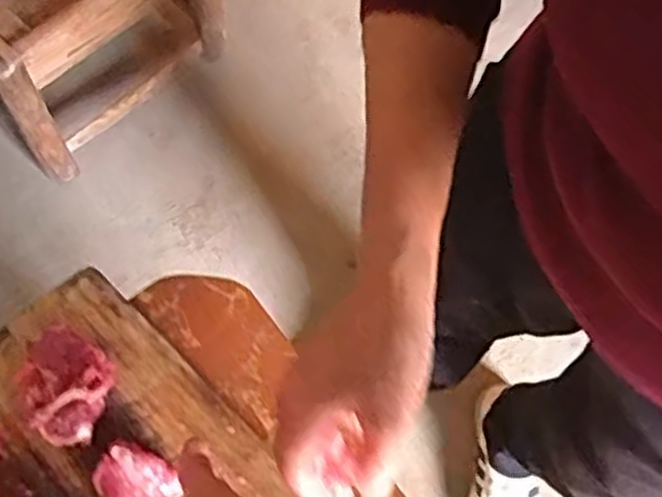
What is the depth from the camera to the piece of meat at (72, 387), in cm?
49.0
